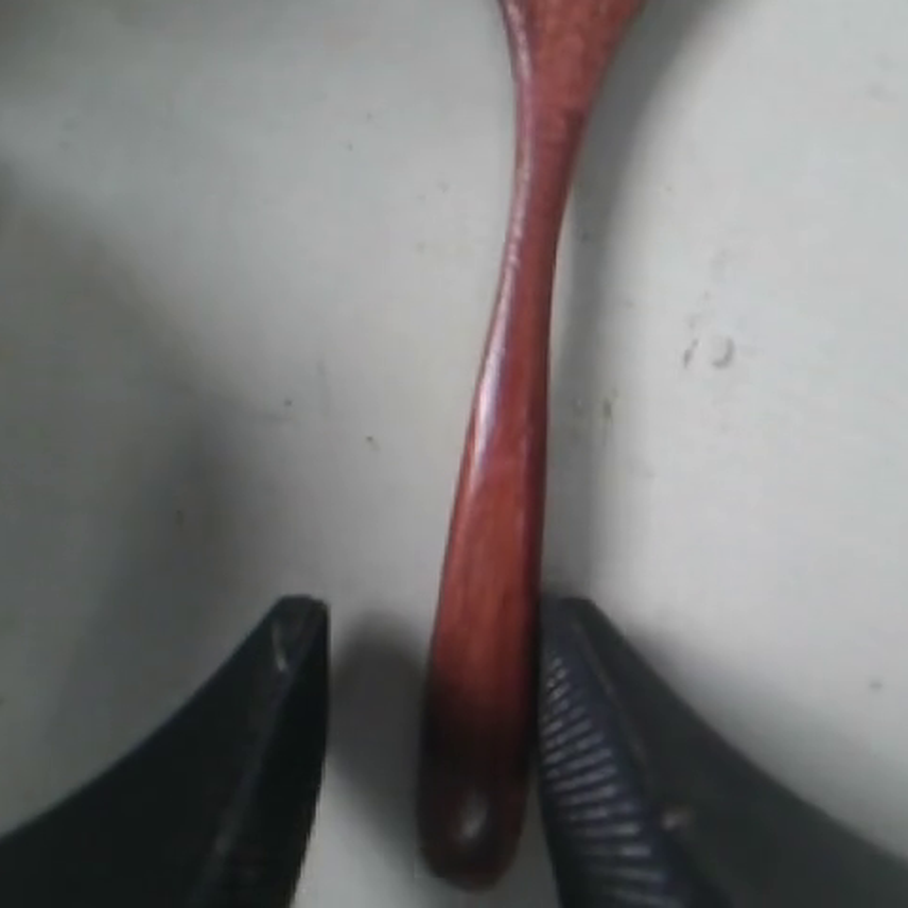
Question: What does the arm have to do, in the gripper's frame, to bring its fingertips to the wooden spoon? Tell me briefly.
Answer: 1.8cm right, 7.5cm up and 3.6cm forward to get there.

